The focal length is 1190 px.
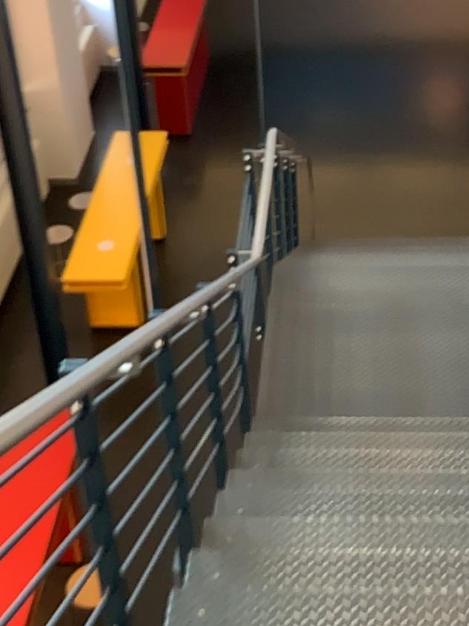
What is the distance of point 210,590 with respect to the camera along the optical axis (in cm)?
340

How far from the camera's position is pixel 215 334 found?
4.62m

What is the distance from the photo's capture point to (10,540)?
2032 millimetres

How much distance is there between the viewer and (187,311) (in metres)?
4.06

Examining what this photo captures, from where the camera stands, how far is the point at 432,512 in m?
4.08

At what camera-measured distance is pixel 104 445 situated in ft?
9.43
